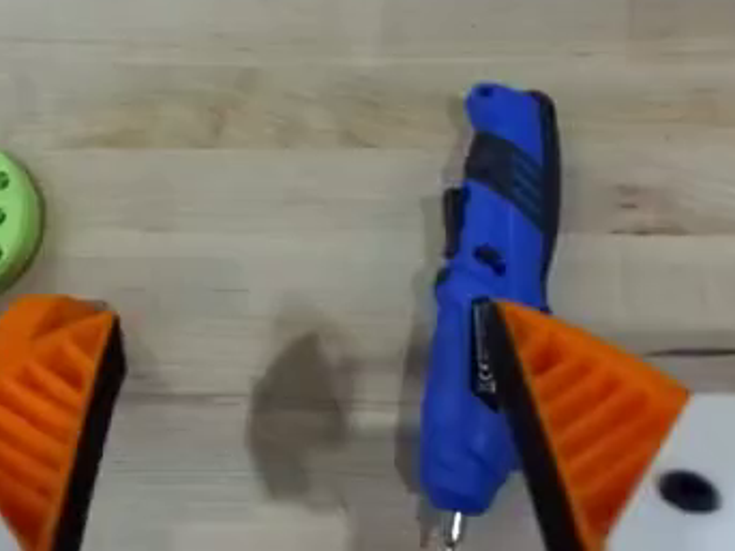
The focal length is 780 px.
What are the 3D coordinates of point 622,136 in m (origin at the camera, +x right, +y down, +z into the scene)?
(0.130, -0.072, 0.418)

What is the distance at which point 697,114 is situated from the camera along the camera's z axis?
420 millimetres

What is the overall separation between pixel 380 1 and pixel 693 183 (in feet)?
0.62

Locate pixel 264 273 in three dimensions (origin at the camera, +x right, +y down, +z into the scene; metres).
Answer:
(-0.054, -0.001, 0.406)

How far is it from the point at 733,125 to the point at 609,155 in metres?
0.06

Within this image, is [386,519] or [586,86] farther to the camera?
[586,86]

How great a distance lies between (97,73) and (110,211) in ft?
0.26

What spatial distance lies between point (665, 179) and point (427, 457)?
190 mm

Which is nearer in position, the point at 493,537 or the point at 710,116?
the point at 493,537

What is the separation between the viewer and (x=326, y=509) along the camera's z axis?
38.8 centimetres

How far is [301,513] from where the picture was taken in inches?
15.28

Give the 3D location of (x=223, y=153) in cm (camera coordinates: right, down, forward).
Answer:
(-7.8, -6.6, 41.6)

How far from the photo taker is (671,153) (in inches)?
16.42

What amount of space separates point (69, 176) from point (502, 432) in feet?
0.85

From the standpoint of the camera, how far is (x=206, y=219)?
41.0cm

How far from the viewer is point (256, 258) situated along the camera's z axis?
0.41m

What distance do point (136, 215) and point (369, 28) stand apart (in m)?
0.16

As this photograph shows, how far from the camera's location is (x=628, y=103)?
421 millimetres

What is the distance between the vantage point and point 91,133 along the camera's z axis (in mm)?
417

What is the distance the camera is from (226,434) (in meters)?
0.39
